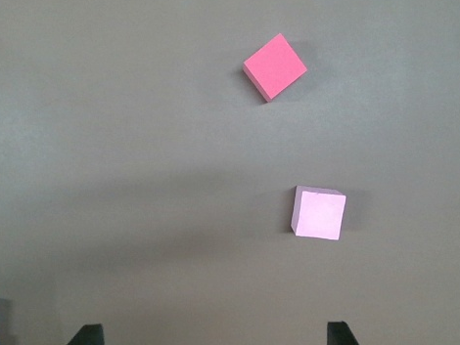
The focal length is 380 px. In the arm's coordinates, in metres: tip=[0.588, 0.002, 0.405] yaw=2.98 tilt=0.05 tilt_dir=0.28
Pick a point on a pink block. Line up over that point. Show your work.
Pink block: pixel (275, 65)
Where the gripper would land: (243, 192)
Offset right in the image ≈ 0.044 m
Offset up in the image ≈ 0.172 m
Image right, in the arm's axes = (cos(yaw), sin(yaw)) = (cos(2.98), sin(2.98)) = (-0.987, 0.161)
Image up, in the arm's axes = (-sin(yaw), cos(yaw)) = (-0.161, -0.987)
Move = offset right × image right + offset up × image up = 0.044 × (-0.987, 0.161) + 0.172 × (-0.161, -0.987) = (-0.071, -0.163) m
Goal = tip + move = (0.588, 0.002) + (-0.071, -0.163) = (0.517, -0.161) m
Distance to move = √((-0.071)² + (-0.163)²) = 0.178 m
Lined up before the move (within 0.02 m)? 0.178 ≥ 0.02, so no
